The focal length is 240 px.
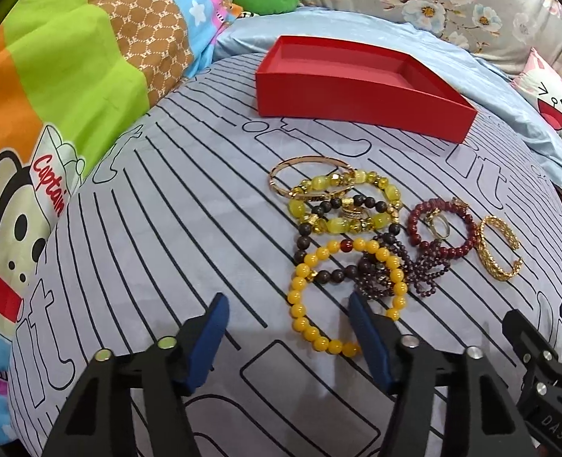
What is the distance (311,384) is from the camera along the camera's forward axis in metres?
0.10

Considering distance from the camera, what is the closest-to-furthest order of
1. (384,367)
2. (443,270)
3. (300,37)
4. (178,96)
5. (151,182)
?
(384,367)
(443,270)
(151,182)
(178,96)
(300,37)

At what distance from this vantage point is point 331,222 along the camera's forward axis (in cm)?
14.4

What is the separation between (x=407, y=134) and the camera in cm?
21.1

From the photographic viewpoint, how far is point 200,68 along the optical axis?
0.37m

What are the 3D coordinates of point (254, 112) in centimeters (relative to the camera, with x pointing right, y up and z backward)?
(-2.8, 12.2, -23.0)

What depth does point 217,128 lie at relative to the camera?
21.2 centimetres

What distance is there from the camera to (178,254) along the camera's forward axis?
0.14 m

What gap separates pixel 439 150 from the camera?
0.20m

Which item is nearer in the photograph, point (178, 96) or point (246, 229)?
point (246, 229)

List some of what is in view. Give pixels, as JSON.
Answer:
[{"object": "yellow bead bracelet", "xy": [306, 291]}]

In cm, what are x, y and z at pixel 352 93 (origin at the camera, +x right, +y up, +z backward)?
(6.6, 12.7, -18.9)

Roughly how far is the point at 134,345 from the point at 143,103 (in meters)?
0.29

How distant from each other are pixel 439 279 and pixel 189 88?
1.203 ft

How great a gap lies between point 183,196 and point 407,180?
177 millimetres

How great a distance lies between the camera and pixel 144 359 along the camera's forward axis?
0.06 meters

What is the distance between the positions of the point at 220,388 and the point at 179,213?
115 millimetres
